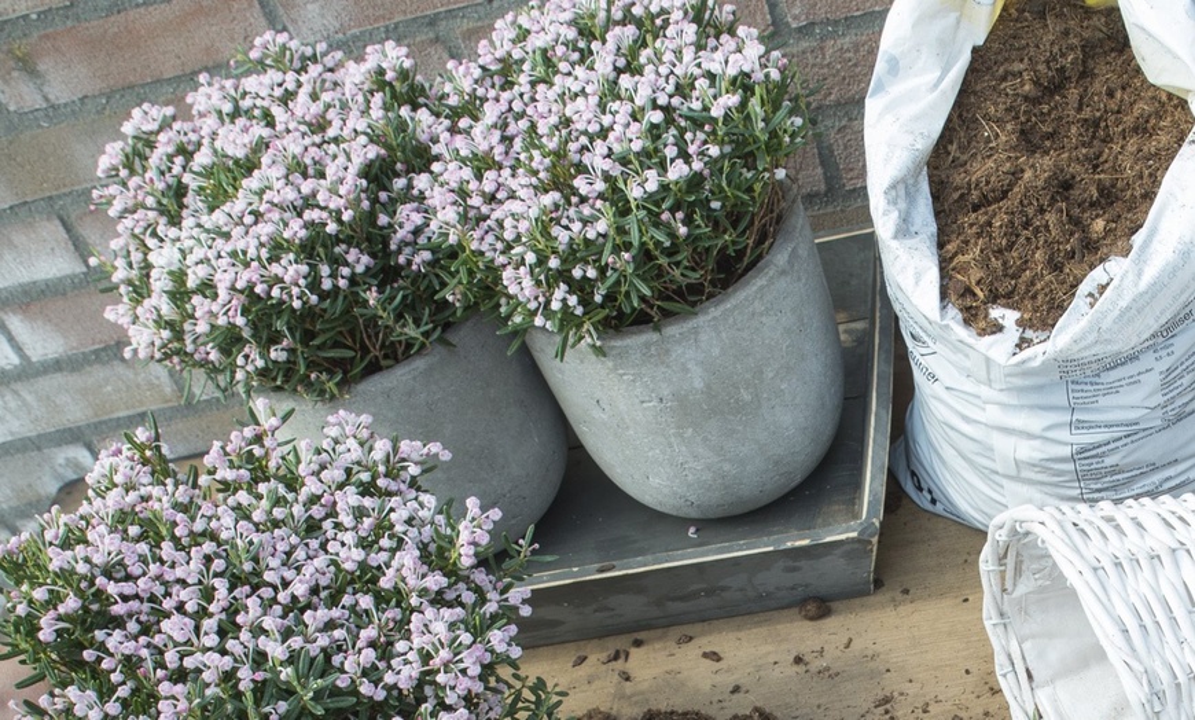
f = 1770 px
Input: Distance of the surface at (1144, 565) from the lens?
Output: Somewhere near 91.9 cm.
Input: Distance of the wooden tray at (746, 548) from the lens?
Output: Somewhere near 112.3 cm.
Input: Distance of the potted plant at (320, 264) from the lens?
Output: Somewhere near 107.1 cm.
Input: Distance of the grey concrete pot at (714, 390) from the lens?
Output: Somewhere near 110.0 cm.
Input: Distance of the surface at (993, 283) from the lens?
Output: Somewhere near 105.3 cm.
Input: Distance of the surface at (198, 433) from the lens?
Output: Somewhere near 153.3 cm.
